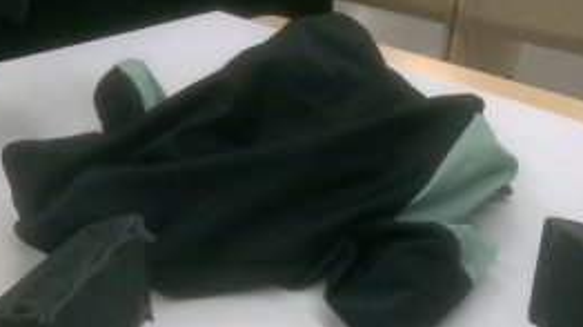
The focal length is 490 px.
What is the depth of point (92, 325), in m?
0.072
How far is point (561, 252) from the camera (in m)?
0.087
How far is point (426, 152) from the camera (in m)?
0.268
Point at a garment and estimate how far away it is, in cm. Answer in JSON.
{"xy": [274, 167], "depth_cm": 25.9}
